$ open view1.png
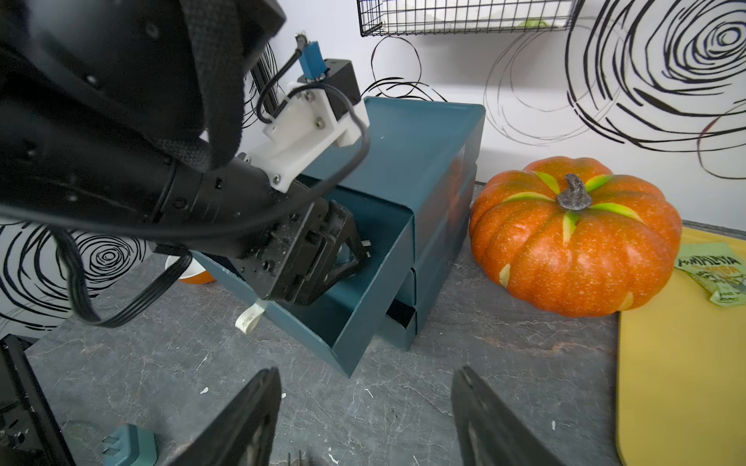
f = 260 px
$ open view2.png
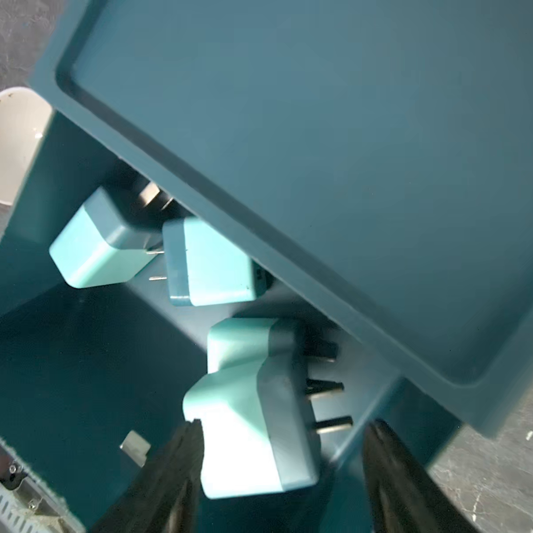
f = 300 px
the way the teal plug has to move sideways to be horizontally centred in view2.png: right.
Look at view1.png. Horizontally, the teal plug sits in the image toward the left.
